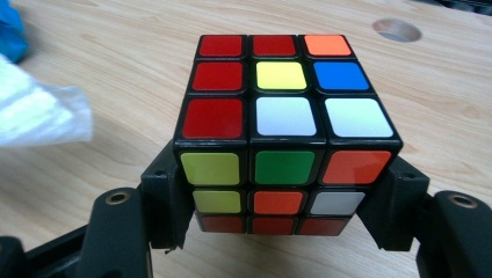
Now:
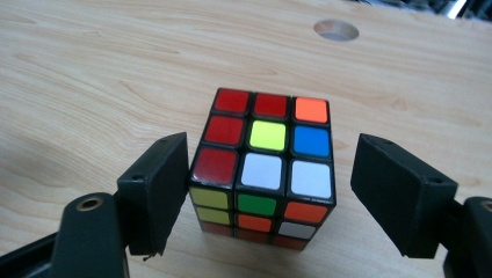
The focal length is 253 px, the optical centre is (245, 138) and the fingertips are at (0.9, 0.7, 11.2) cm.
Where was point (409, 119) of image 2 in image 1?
[483, 128]
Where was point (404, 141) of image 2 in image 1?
[480, 151]
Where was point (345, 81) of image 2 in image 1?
[409, 83]
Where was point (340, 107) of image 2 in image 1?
[406, 109]
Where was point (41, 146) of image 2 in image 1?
[110, 124]
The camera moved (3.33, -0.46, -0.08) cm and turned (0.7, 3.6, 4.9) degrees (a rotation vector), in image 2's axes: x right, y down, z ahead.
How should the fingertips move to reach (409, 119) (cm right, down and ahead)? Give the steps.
In image 1: (483, 128)
Lens distortion: small
Corrected for the turn = (483, 128) rotated by (-0.7, -3.6, -4.9) degrees = (453, 113)
Parallax in x = 453 - 409 = 44 px
Pixels from centre = 453 - 245 = 208 px
Depth = (focal length * move right - pixels from centre * move ahead) / parallax = (253 * 3.33 - 208 * (-0.08)) / 44 = (842.49 - (-16.64)) / 44 = 859.13 / 44 = 19.5 cm
Right of the camera = (x - centre x) * depth / focal length = (409 - 245) * 19.5 / 253 = 12.6 cm
Down from the camera = (y - centre y) * depth / focal length = (119 - 138) * 19.5 / 253 = -1.5 cm
Offset = (right, down, depth) - fingertips = (12.6, -1.5, 19.5) - (0.9, 0.7, 11.2) = (11.7, -2.2, 8.3) cm
Is that point where the fingertips would close? no
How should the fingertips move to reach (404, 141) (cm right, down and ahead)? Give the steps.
In image 1: (480, 151)
Lens distortion: small
Corrected for the turn = (480, 151) rotated by (-0.7, -3.6, -4.9) degrees = (452, 135)
Parallax in x = 452 - 404 = 48 px
Pixels from centre = 452 - 245 = 207 px
Depth = (focal length * move right - pixels from centre * move ahead) / parallax = (253 * 3.33 - 207 * (-0.08)) / 48 = (842.49 - (-16.56)) / 48 = 859.05 / 48 = 17.9 cm
Right of the camera = (x - centre x) * depth / focal length = (404 - 245) * 17.9 / 253 = 11.2 cm
Down from the camera = (y - centre y) * depth / focal length = (141 - 138) * 17.9 / 253 = 0.2 cm
Offset = (right, down, depth) - fingertips = (11.2, 0.2, 17.9) - (0.9, 0.7, 11.2) = (10.3, -0.5, 6.7) cm
Is that point where the fingertips would close? no
